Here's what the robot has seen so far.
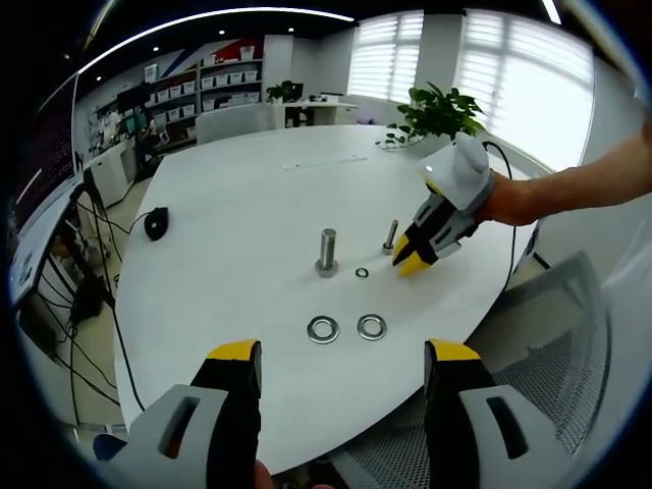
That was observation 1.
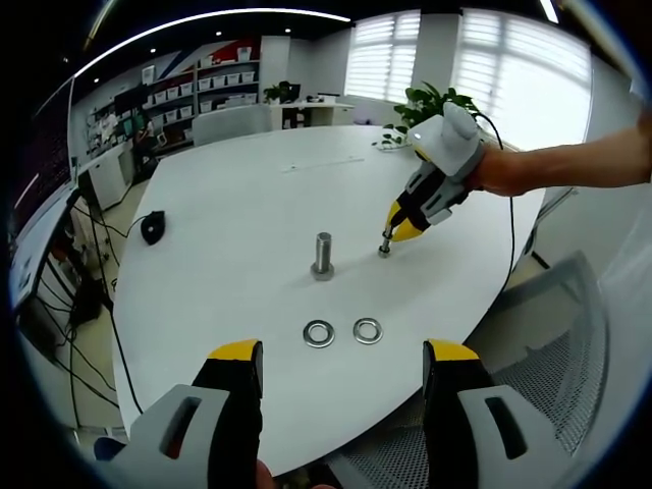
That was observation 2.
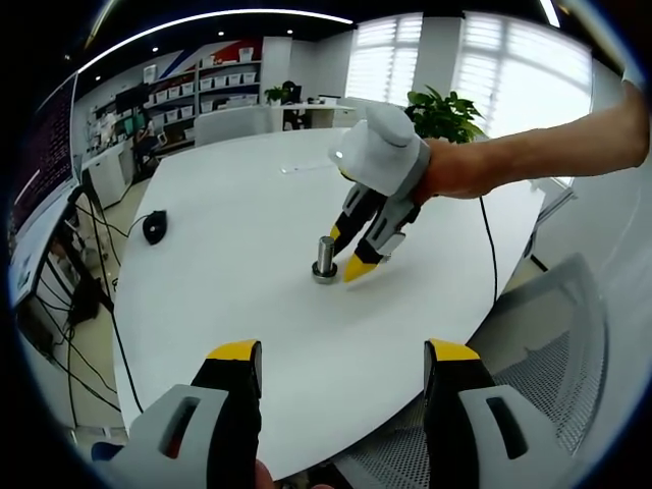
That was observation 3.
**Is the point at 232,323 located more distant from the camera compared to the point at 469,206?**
No

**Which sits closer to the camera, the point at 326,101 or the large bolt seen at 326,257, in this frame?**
The large bolt seen at 326,257

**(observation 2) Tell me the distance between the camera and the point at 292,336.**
About 9.2 in

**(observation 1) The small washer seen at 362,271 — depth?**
About 12.3 in

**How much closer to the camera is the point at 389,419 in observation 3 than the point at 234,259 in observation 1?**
5.5 in

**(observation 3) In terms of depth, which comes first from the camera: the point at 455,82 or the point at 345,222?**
The point at 345,222

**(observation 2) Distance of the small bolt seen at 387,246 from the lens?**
About 13.3 in

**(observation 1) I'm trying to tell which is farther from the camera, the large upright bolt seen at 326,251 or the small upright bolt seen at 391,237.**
The small upright bolt

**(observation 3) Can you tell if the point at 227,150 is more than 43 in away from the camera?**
No

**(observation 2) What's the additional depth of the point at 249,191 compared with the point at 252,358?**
About 15.3 in

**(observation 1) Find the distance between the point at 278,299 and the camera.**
About 10.5 in

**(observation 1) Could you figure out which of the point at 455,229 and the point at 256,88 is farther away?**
The point at 256,88

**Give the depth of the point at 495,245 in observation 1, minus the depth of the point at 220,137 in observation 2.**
-18.4 in

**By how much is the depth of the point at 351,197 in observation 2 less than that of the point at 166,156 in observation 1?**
9.3 in

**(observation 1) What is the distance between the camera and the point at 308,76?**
About 131.8 in

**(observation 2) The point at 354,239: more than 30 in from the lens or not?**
No

